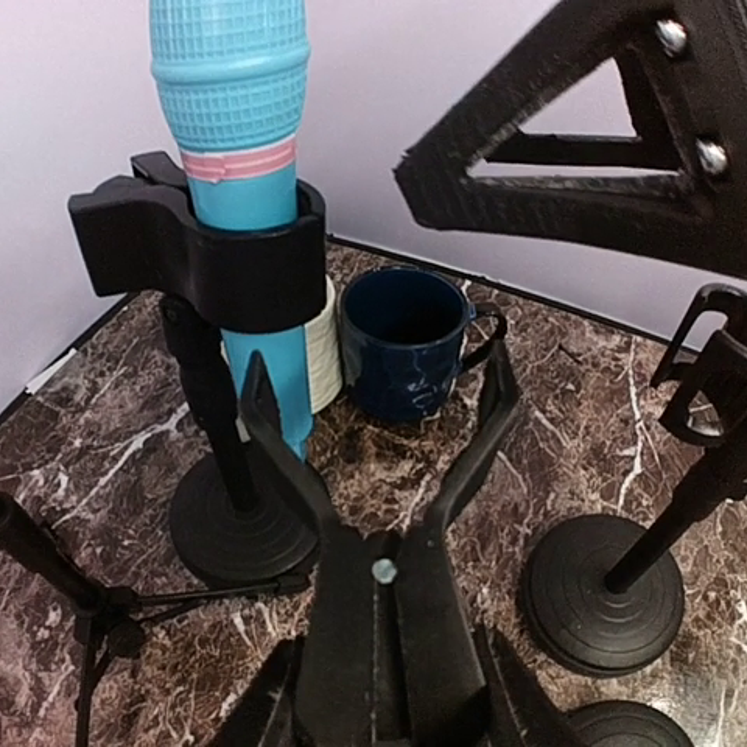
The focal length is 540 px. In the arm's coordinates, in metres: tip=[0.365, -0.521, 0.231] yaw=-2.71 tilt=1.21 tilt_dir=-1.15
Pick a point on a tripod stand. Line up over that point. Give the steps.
Tripod stand: at (114, 621)
Going straight down, the gripper lands at: (392, 658)
Gap right in the image: about -0.136 m
Gap up in the image: about 0.049 m
Image right, in the arm's axes = (cos(yaw), sin(yaw)) = (cos(-2.71), sin(-2.71)) = (-0.908, -0.418)
Image up, in the arm's axes = (-sin(yaw), cos(yaw)) = (0.418, -0.908)
Move = gap right * image right + gap up * image up = -0.136 * (-0.908, -0.418) + 0.049 * (0.418, -0.908) = (0.144, 0.012) m
New position = tip + move = (0.365, -0.521) + (0.144, 0.012) = (0.509, -0.509) m
Length of the move = sqrt(0.144^2 + 0.012^2) = 0.144 m
Lined up before moving (within 0.02 m)? 0.144 >= 0.02, so no
